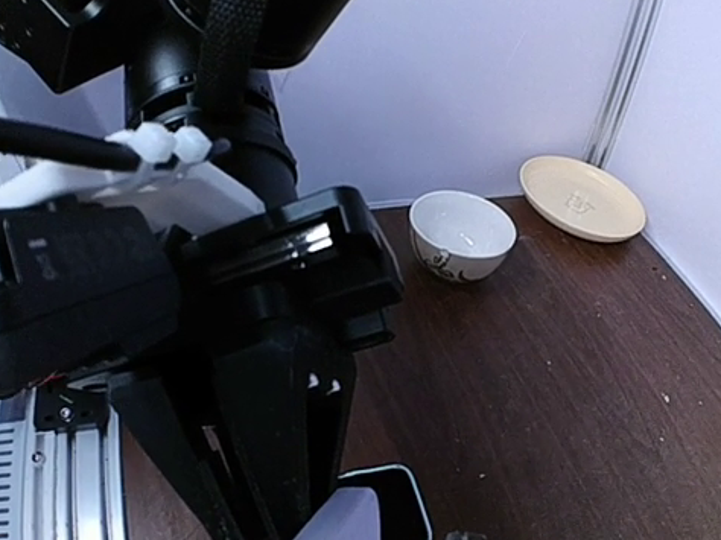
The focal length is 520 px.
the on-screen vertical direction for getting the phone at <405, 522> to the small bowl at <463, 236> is up
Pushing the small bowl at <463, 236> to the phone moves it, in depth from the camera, closer
